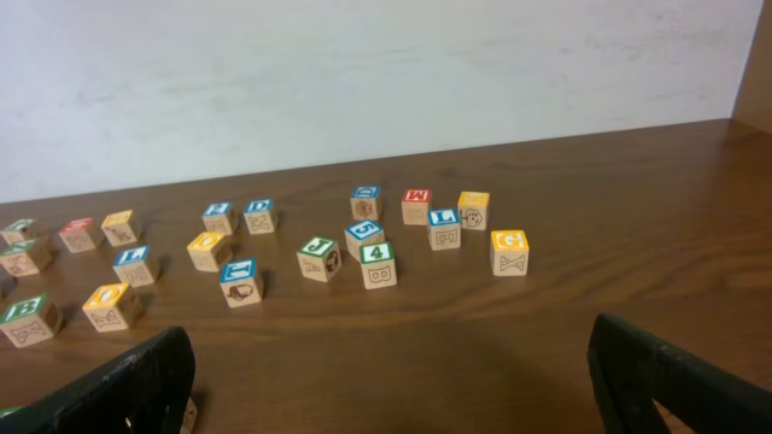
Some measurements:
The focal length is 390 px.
Measure the width of the wooden cube @ <320, 259> from the image. I need it in millimetres. No need to be exact. Tell me briefly. -> That'd be about 41 millimeters.
Depth of the block @ <30, 323> from the viewer? I need it in millimetres. No need to be exact. Tell me briefly. -> The block @ <30, 323> sits about 339 millimeters away.
What's the 3D distance the wooden cube @ <320, 259> to the block @ <30, 323>? I need it in millimetres. No need to be exact. Tell me briefly. -> 257 millimeters
